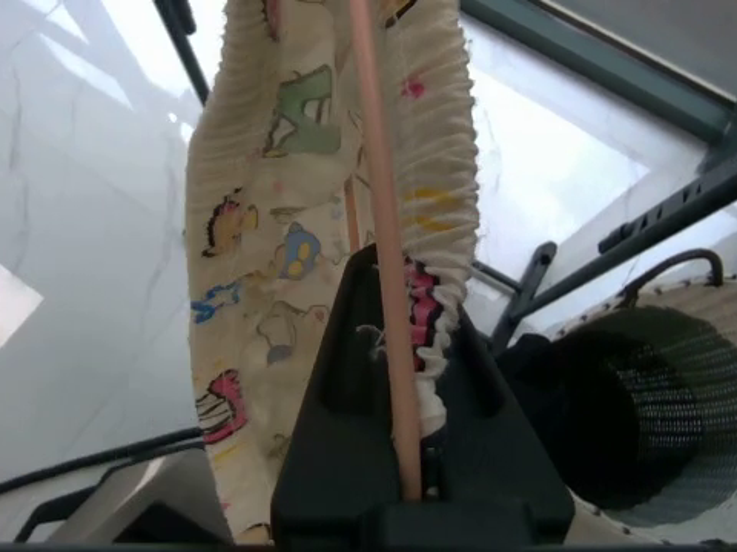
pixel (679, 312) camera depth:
854mm
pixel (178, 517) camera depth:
780mm
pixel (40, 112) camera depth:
1265mm
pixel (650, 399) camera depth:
1064mm
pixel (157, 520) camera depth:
783mm
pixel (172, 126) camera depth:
1269mm
